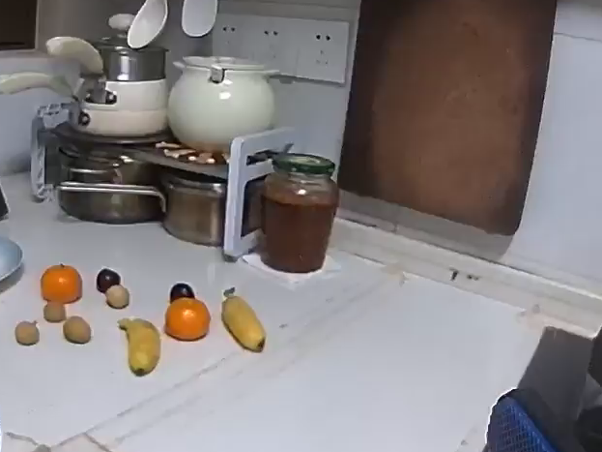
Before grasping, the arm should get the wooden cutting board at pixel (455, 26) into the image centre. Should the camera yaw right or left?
right
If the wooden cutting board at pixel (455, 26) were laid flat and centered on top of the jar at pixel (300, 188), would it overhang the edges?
yes
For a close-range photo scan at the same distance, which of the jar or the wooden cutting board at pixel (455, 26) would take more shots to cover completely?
the wooden cutting board
